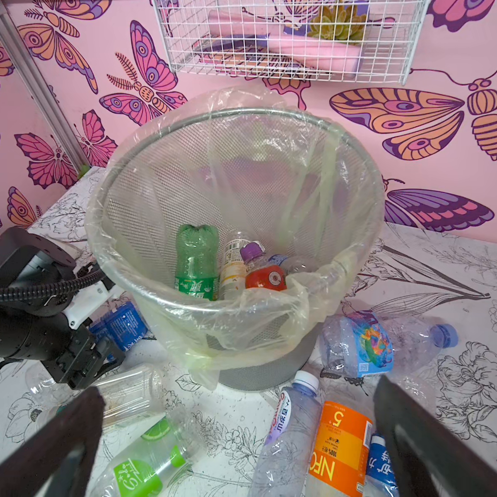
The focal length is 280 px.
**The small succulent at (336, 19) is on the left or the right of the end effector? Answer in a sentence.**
For alignment with the small succulent at (336, 19), the direction of travel is right.

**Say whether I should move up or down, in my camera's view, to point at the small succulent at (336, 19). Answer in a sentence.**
Pointing the TCP at the small succulent at (336, 19) means moving it in the image up.

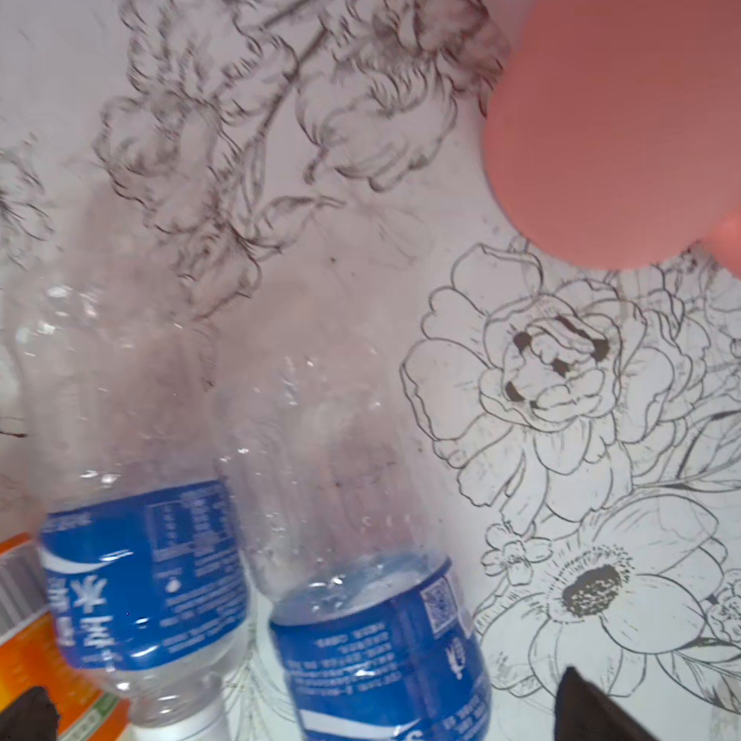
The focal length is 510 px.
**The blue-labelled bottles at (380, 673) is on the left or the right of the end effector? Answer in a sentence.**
For alignment with the blue-labelled bottles at (380, 673), the direction of travel is right.

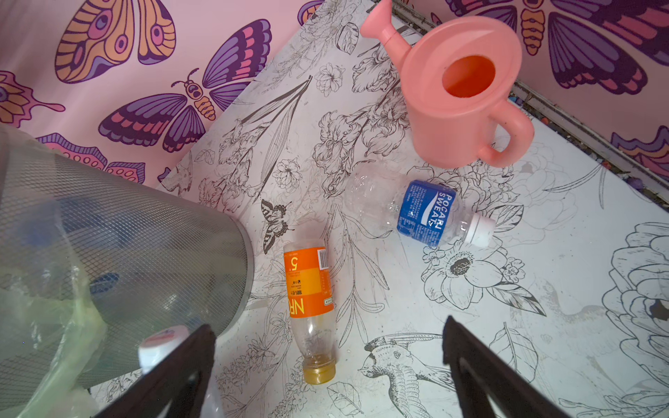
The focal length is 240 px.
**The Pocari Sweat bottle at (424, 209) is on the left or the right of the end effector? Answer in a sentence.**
For alignment with the Pocari Sweat bottle at (424, 209), the direction of travel is right.

